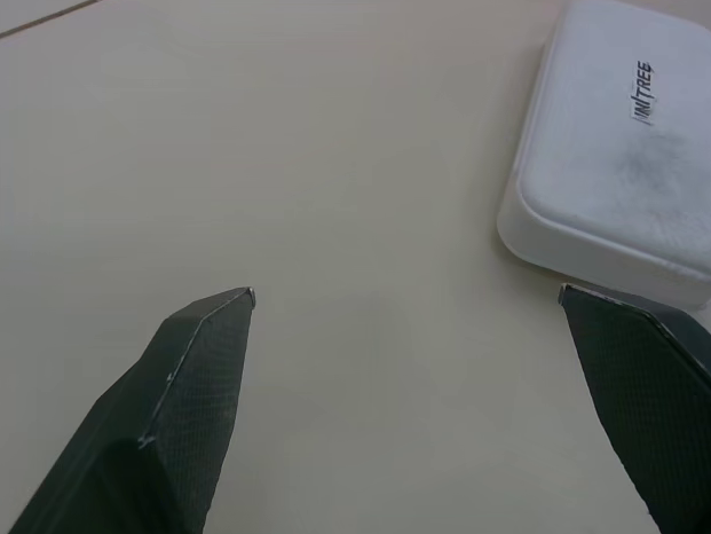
| lens-to-surface at <638, 488> distance (inches) | 3 |
| which nearer the surface at <241, 296> or the surface at <636, 190> | surface at <241, 296> |
| further back: the surface at <665, 414> or the surface at <682, 229> | surface at <682, 229> |
| depth reading for the surface at <490, 254> (inches) | 7 |
| depth reading for the surface at <585, 186> (inches) | 6 |
| Euclidean distance the surface at <665, 414> to the surface at <241, 296> (inches) | 3 |
